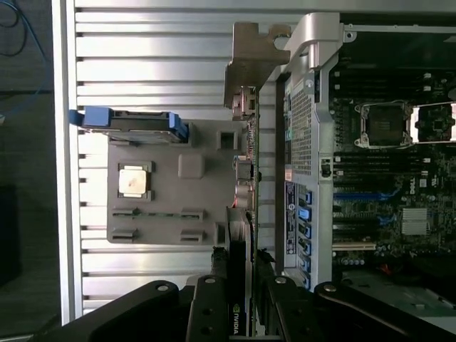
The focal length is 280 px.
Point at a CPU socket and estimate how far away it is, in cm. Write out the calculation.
Location: (385, 121)
Edge pixels: (360, 125), (410, 125)
Size in pixels = 410 - 360 = 50 px
Actual size ≈ 8.2 cm
Depth = focal length * actual size / size in pixels = 280 * 8.2 / 50 = 45.9 cm
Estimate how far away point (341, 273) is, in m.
0.452
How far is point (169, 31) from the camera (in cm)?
46.4
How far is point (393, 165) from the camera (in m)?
0.461
